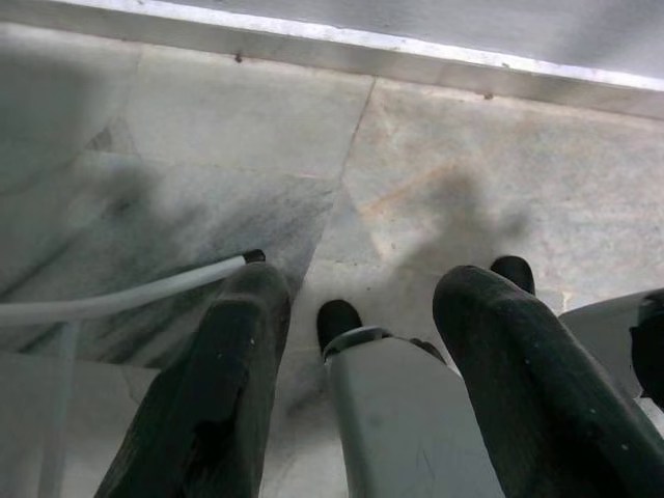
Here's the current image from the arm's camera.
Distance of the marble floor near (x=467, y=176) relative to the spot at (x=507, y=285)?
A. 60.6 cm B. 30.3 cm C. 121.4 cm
A

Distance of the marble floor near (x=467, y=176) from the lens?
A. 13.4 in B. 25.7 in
B

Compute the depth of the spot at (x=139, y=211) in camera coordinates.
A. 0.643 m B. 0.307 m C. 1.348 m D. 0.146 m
A

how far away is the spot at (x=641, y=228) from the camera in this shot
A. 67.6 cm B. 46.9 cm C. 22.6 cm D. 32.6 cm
A

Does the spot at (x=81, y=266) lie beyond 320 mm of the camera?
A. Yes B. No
A

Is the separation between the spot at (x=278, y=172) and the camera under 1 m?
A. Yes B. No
A

